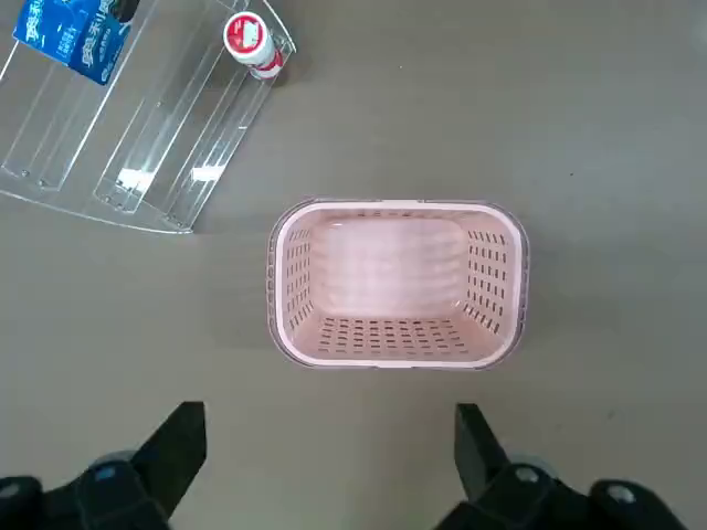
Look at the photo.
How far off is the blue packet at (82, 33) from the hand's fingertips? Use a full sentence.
The gap from the gripper tips to the blue packet at (82, 33) is around 0.420m.
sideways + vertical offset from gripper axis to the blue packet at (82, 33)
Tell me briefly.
Move the gripper 0.241m left and 0.233m up.
